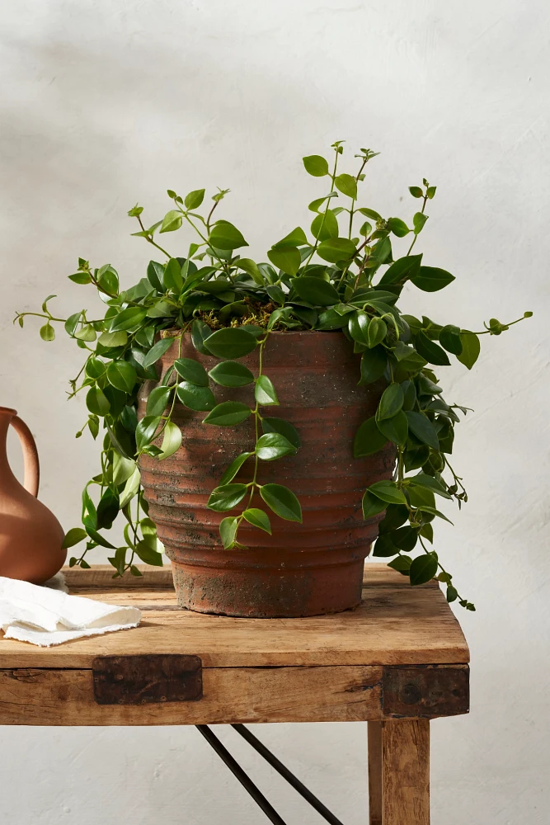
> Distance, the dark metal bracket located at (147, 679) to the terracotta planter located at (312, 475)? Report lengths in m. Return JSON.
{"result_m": 0.3}
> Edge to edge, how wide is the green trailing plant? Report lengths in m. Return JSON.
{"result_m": 0.5}
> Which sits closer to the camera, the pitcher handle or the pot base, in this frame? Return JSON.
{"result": "pot base"}
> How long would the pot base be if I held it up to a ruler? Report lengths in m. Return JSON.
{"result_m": 0.2}
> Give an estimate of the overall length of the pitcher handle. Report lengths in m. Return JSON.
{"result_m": 0.1}
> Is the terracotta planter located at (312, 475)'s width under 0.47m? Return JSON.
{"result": true}
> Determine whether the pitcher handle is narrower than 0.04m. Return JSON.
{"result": true}
